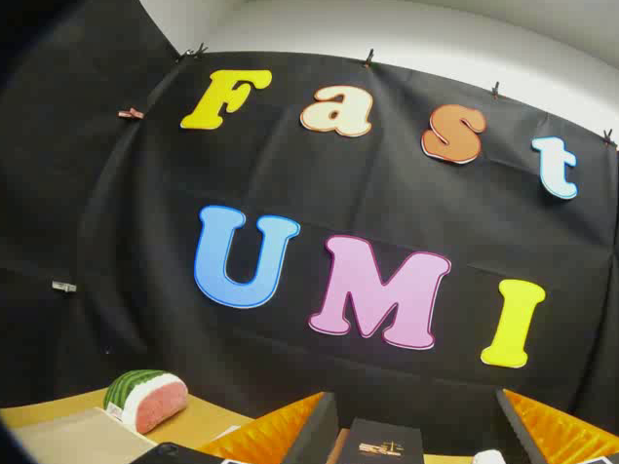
Prompt: What's the 3D distance the spot at (357, 122) to the spot at (469, 71)? Use centimeters.
Response: Around 63.9 cm, point to point.

Prompt: Along the viewing direction, how far away is the spot at (357, 122)? Use centimeters.
Response: The camera is 102.4 cm from the spot at (357, 122).

Prompt: Compute the depth of the spot at (308, 362) in camera coordinates. Use centimeters.
Response: 85.0 cm or so.

Prompt: how about the spot at (469, 71), is it farther than 50 cm from the camera
Response: yes

Prompt: Is the distance from the camera to the spot at (154, 266) greater than the distance to the spot at (548, 249)?
Response: yes

Prompt: If I drew a straight line from the spot at (308, 362) to the spot at (154, 266), how long would it be? Use centimeters.
Response: Close to 62.8 cm.

